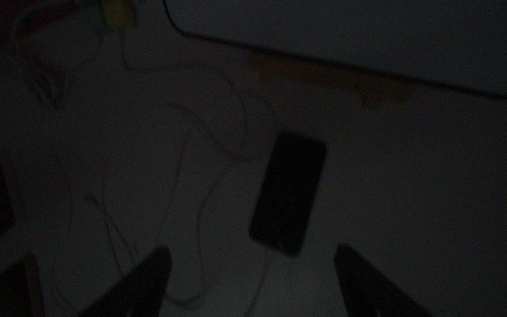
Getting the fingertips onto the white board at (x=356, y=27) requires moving 108mm right, 117mm up and 157mm forward.
